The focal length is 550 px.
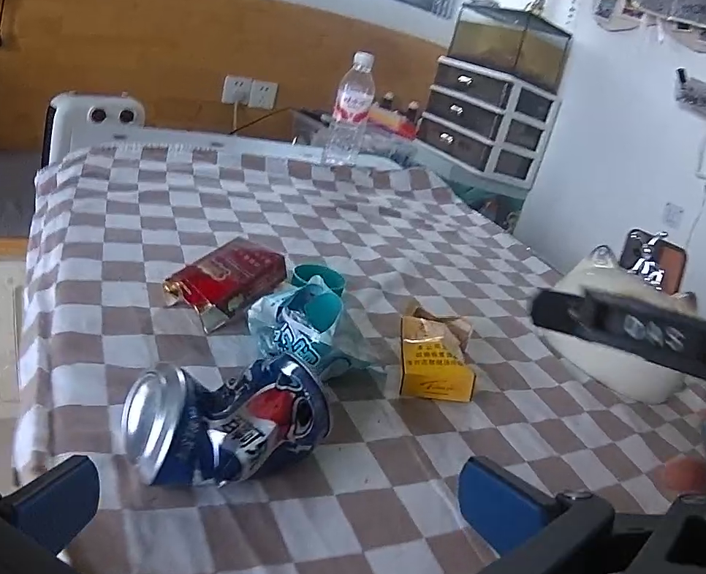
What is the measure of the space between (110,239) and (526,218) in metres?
1.30

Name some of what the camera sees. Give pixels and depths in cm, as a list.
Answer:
- yellow pack (434, 360): 38.1 cm
- checked tabletop (427, 240): 73.8 cm
- crumpled teal wrapper (306, 331): 32.8 cm
- crushed blue can (226, 426): 24.2 cm
- red pack (227, 280): 39.4 cm

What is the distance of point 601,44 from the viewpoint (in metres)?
1.27

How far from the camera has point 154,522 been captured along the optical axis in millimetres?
222

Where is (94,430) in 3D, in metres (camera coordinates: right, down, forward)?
(-0.137, 0.075, 0.260)

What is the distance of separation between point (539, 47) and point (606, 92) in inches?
8.36

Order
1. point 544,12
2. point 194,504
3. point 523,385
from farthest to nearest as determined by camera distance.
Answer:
point 544,12, point 523,385, point 194,504

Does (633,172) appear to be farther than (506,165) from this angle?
No

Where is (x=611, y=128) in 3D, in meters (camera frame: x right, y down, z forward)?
(0.678, -0.417, 1.268)

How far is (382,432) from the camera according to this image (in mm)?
335

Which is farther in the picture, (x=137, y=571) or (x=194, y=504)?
(x=194, y=504)

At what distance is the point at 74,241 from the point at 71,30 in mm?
1146

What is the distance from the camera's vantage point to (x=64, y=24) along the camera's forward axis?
122.2cm

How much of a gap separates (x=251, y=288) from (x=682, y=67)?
48.06 inches

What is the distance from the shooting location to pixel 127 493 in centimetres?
23.1

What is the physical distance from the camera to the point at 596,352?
49.2cm

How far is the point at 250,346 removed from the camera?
1.255 feet

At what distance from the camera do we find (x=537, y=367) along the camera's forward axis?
482mm
